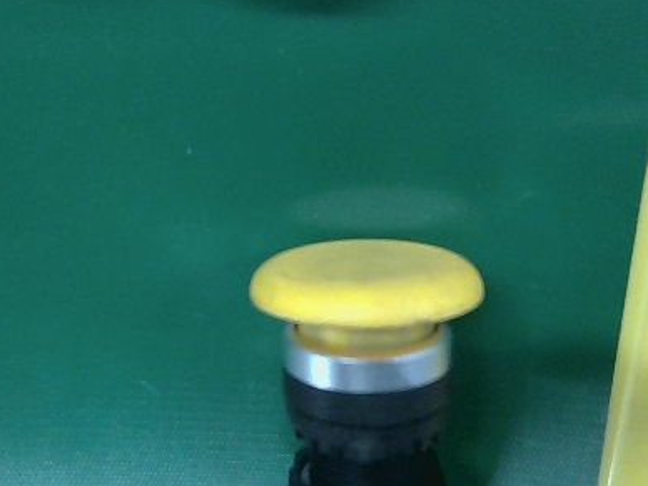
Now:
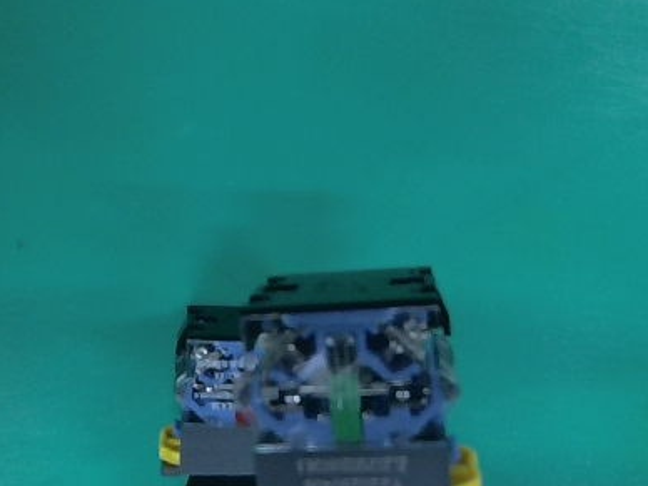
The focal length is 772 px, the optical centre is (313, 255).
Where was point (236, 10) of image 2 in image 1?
out of view
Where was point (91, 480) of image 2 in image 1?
out of view
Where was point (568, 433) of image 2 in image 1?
out of view
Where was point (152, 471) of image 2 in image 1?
out of view
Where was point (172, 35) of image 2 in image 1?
out of view
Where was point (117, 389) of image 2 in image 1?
out of view
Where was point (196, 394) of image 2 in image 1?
out of view
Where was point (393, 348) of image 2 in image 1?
out of view
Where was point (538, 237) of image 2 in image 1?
out of view
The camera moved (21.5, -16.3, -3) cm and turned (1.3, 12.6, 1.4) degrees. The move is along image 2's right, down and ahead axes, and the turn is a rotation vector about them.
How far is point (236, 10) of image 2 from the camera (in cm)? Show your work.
Match in image 1: out of view, so can't triangulate
Depth ≈ 19.9 cm
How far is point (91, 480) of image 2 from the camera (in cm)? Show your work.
Match in image 1: out of view, so can't triangulate
Depth ≈ 23.5 cm
